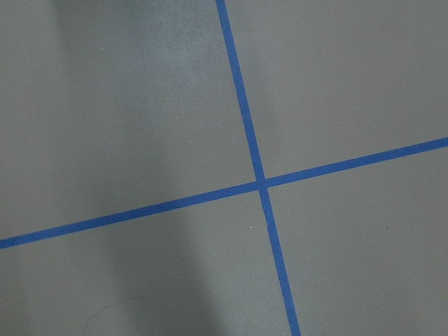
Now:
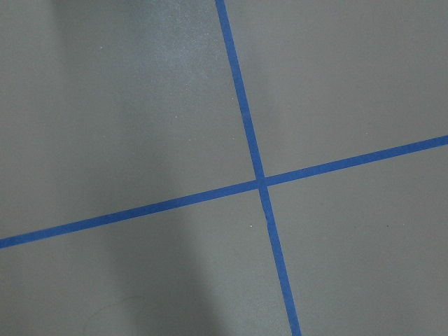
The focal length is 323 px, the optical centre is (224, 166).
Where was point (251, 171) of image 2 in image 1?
[251, 172]
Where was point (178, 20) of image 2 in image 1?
[179, 22]
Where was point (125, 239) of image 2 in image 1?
[126, 240]
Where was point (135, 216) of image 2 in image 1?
[136, 217]
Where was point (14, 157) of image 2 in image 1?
[16, 157]
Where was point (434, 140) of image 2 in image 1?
[434, 142]
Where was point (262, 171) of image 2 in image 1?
[262, 172]
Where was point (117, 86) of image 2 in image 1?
[118, 87]
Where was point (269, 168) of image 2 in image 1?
[270, 169]
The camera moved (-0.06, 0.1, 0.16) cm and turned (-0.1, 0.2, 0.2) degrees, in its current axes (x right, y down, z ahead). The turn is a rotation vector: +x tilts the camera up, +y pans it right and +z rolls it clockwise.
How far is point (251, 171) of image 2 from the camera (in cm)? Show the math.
Match in image 1: (251, 172)
Lens distortion: small
Corrected for the turn = (251, 172) rotated by (0.1, -0.2, -0.2) degrees = (250, 171)
Disparity in x = 250 - 251 = -1 px, too small to triangulate
Depth by eye ≈ 36.2 cm
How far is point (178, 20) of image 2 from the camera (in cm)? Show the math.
Match in image 1: (179, 22)
Lens distortion: small
Corrected for the turn = (179, 22) rotated by (0.1, -0.2, -0.2) degrees = (177, 21)
Disparity in x = 177 - 178 = -1 px, too small to triangulate
Depth by eye ≈ 36.6 cm
